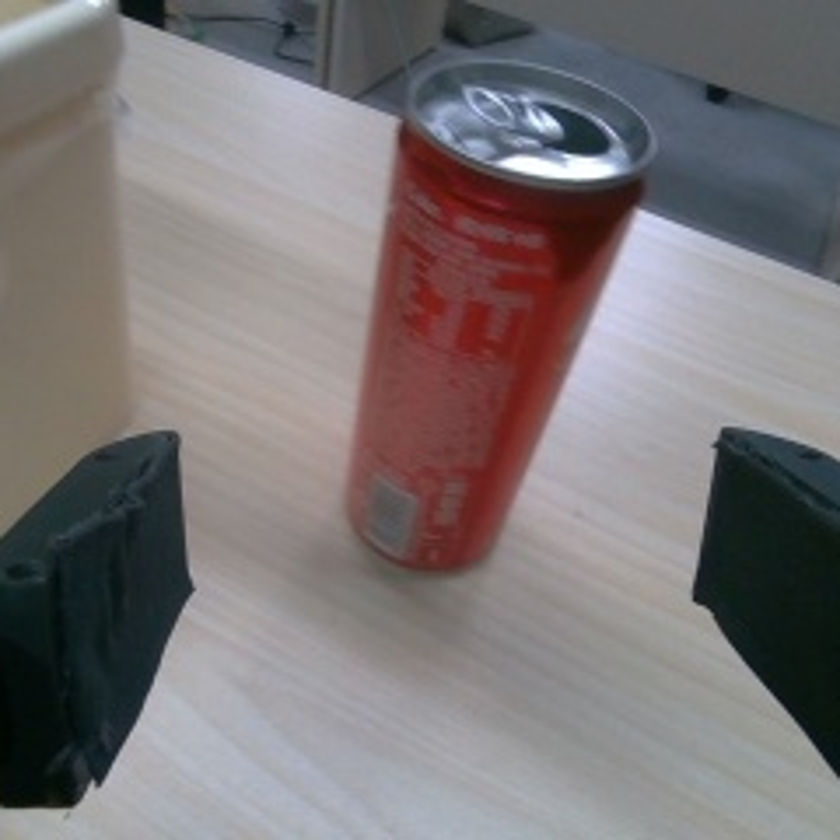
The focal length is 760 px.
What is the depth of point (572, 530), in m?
0.27
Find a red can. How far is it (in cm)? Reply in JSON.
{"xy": [491, 316], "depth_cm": 17.1}
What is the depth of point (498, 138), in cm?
16.2
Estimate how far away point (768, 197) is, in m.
1.79
